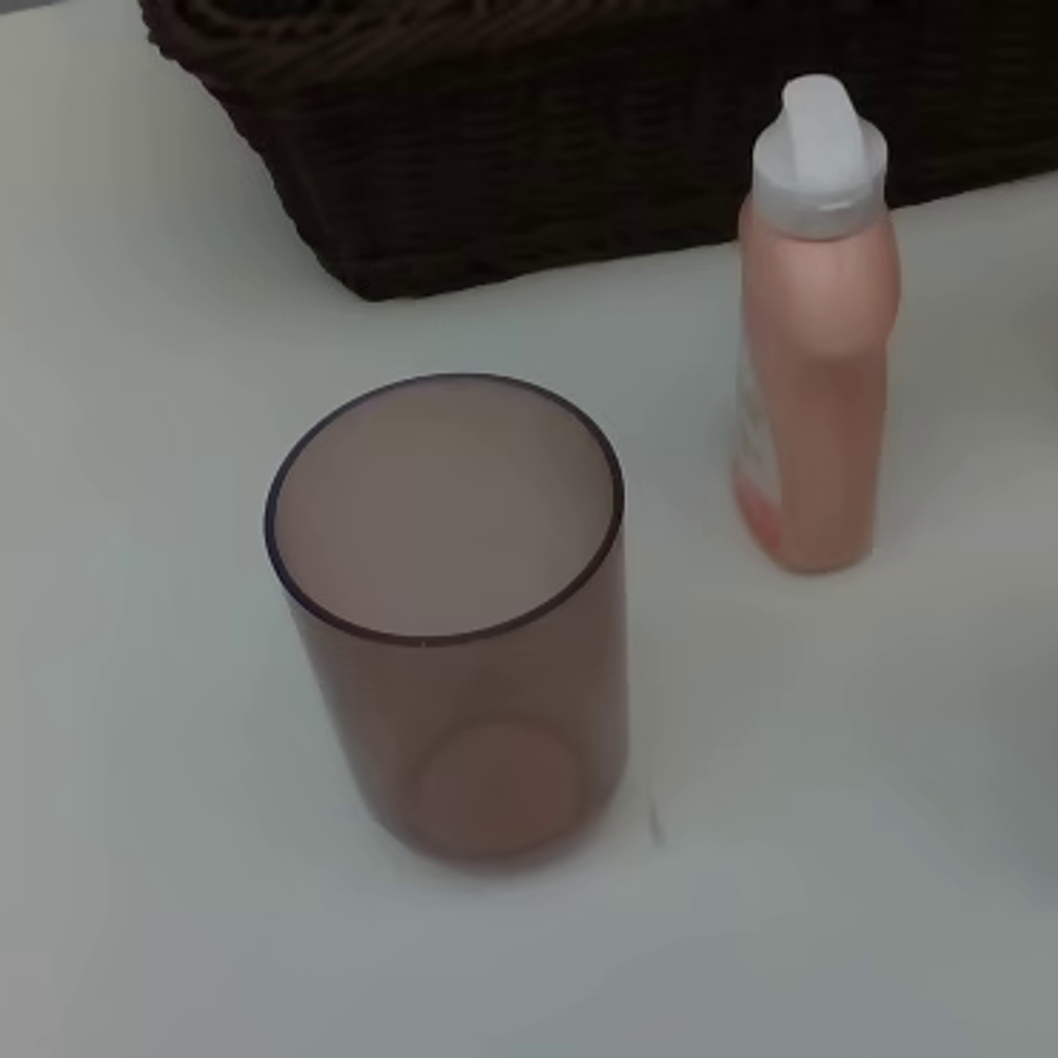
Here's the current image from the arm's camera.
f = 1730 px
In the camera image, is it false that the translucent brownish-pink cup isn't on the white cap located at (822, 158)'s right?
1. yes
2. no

2

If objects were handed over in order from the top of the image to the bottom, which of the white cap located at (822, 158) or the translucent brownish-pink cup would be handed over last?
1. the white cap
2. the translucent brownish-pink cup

2

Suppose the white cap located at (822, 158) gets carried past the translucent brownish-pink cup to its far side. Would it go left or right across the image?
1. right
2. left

2

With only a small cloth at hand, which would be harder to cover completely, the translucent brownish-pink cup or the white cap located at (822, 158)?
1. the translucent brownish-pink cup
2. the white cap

1

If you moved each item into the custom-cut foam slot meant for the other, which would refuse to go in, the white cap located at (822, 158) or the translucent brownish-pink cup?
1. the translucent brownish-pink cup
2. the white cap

1

